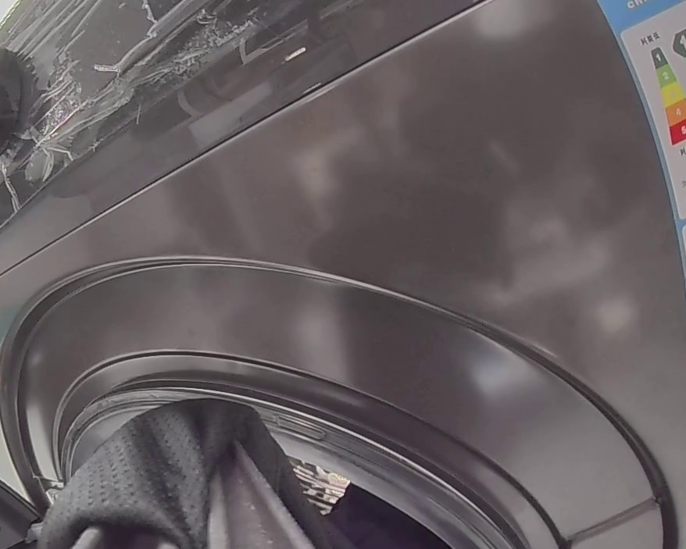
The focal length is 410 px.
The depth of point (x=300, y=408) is 6.6 in.
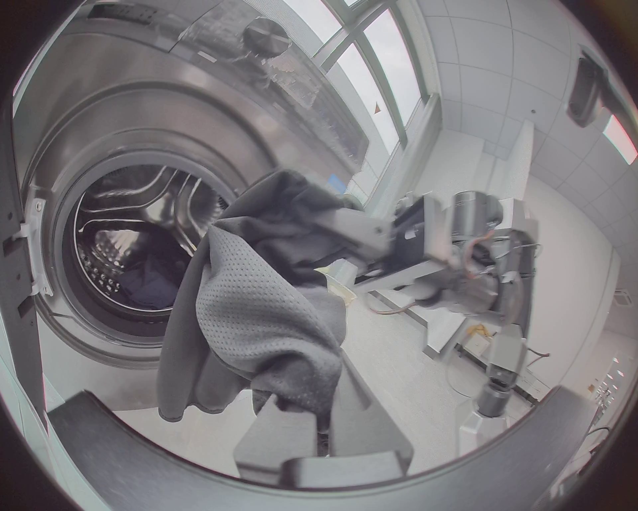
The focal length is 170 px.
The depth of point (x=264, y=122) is 7.1 in.
